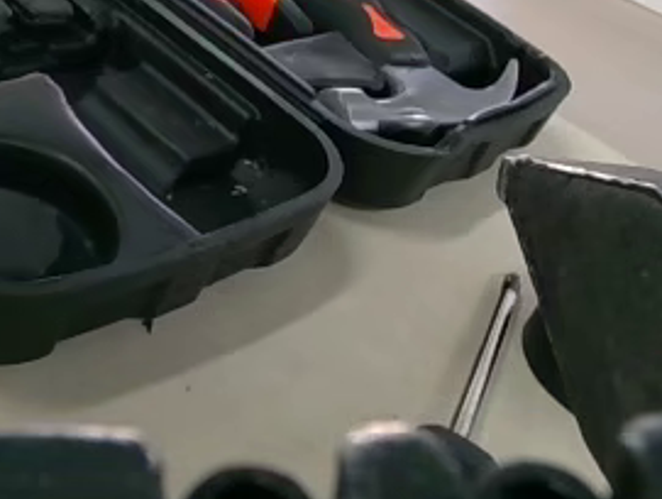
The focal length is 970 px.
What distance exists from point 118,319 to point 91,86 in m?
0.104

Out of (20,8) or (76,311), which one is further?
(20,8)

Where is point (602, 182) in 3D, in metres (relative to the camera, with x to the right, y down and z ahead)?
(0.023, -0.006, 0.089)

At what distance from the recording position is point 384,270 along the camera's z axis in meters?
0.287

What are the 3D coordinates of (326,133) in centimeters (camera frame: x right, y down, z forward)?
(-0.2, -3.7, 30.6)

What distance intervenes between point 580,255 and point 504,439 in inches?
6.53

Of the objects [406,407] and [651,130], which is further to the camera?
[651,130]

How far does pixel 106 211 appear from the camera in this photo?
238 mm

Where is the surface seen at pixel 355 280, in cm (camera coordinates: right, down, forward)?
(0.6, 0.8, 28.0)

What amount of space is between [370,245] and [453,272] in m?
0.026

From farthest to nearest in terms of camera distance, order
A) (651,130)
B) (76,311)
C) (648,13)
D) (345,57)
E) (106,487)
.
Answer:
1. (648,13)
2. (651,130)
3. (345,57)
4. (76,311)
5. (106,487)

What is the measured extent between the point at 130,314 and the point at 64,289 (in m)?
0.028

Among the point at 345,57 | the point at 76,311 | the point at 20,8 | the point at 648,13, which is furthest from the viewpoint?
the point at 648,13

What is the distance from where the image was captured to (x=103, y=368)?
223 millimetres

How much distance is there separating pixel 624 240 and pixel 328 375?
0.538ft

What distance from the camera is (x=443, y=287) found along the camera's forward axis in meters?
0.292

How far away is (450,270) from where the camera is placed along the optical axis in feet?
0.987

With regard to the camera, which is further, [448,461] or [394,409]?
[394,409]

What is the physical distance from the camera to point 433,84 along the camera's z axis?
1.202 ft

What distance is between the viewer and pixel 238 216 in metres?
0.276

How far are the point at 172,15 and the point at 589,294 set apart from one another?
0.838ft

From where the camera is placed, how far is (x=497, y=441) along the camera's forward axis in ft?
0.819

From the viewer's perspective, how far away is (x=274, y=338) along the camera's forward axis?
0.816ft
